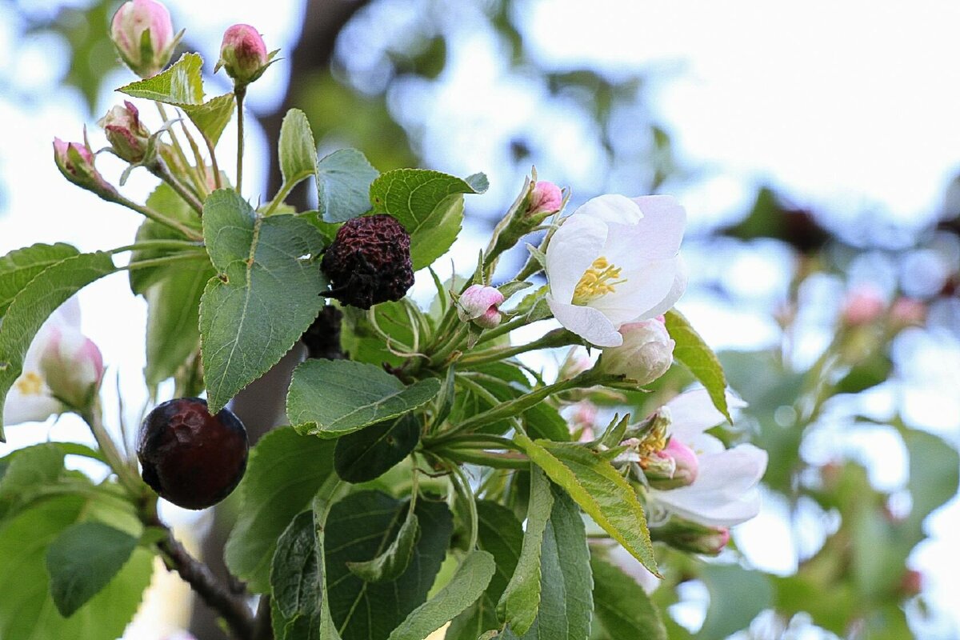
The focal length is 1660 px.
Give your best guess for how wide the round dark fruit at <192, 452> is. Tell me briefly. Something like 1.4 cm.
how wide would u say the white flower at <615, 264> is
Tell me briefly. Somewhere near 2.1 cm.
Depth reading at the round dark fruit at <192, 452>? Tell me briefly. 21.3 cm from the camera.
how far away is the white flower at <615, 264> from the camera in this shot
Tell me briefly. About 21.2 cm from the camera.
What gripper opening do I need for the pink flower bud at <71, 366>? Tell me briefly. roughly 0.9 cm
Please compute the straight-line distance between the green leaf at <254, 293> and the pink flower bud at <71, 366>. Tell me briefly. Roughly 5.1 cm.
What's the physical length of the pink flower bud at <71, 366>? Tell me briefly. Roughly 1.2 cm.
